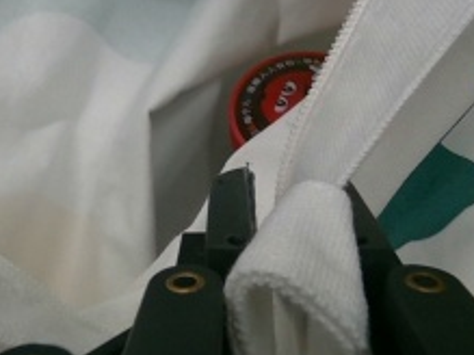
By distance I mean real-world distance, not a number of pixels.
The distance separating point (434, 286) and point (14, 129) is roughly 21.5 centimeters.
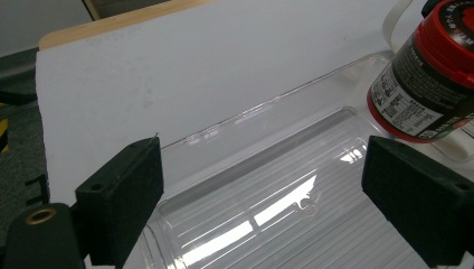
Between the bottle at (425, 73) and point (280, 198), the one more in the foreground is the bottle at (425, 73).
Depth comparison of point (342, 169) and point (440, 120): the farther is point (342, 169).
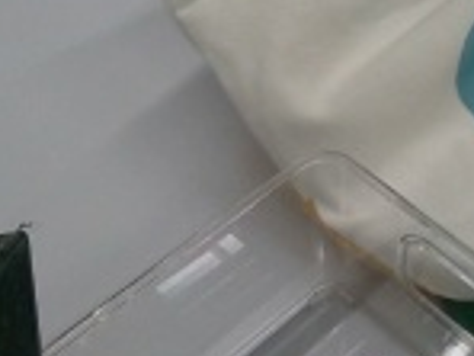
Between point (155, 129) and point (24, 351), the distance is 30.7 centimeters.
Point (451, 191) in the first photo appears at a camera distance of 23.0 centimeters.
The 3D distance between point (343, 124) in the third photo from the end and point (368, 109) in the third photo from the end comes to 0.6 centimeters.
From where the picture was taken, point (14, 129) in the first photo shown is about 22.9 centimeters away.
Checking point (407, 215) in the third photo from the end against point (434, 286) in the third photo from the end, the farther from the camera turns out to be point (407, 215) in the third photo from the end.
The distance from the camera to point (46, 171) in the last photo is 41.5 centimeters.
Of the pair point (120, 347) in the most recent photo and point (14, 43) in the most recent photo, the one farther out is point (14, 43) in the most recent photo.
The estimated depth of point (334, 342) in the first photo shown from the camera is 6.6 centimeters.
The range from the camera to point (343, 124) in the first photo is 9.8 centimeters.
